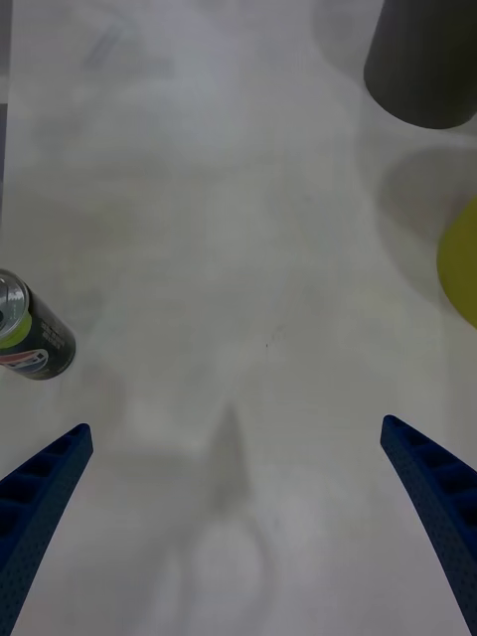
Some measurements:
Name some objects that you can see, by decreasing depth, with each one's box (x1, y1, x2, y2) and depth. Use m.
- dark gray cup: [365, 0, 477, 128]; 0.410 m
- black soda can: [0, 269, 76, 380]; 0.259 m

